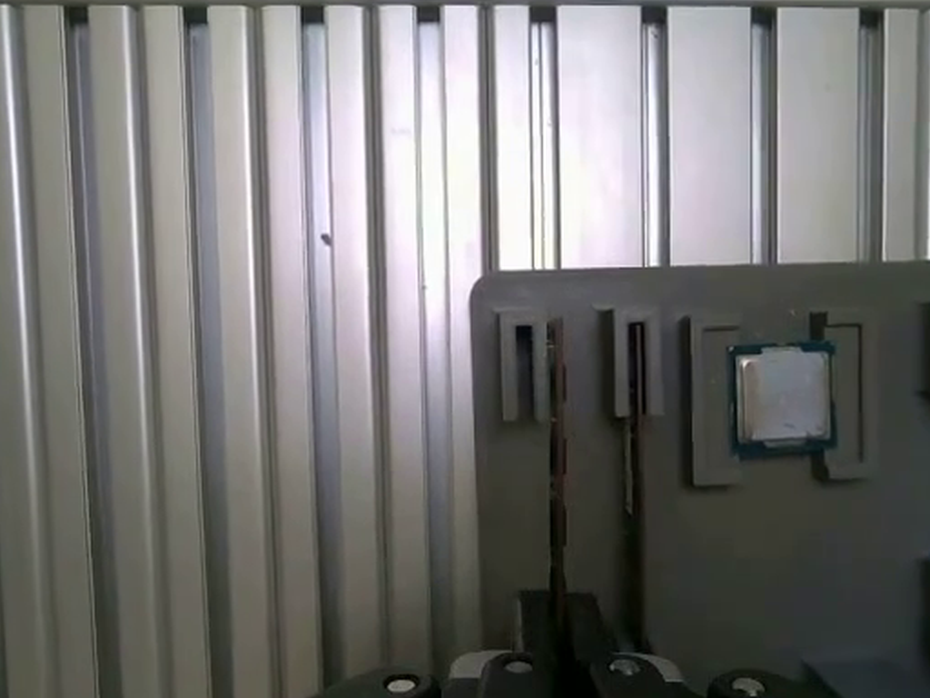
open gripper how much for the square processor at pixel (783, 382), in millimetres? 35 millimetres
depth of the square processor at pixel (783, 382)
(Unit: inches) 9.4 inches
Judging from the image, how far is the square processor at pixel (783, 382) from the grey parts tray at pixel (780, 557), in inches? 2.5 inches
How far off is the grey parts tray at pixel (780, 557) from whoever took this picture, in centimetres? 25.5 centimetres
